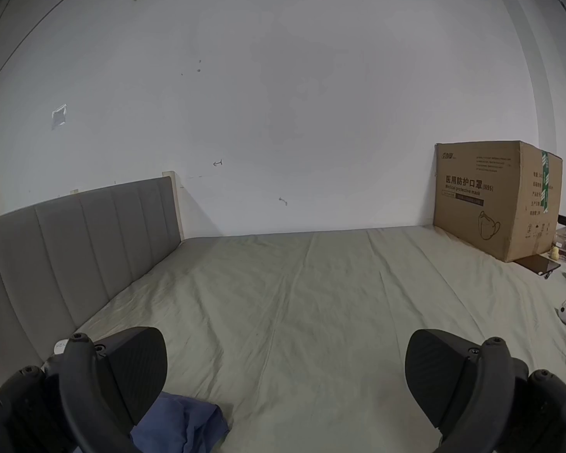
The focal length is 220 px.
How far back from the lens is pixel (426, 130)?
102.3 cm.

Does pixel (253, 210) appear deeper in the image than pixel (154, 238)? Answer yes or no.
Yes.

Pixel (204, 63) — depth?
94.6 cm.

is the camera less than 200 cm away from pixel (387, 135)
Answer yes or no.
Yes.

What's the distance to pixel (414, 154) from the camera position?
106.7 cm.

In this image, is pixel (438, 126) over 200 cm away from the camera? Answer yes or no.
No.

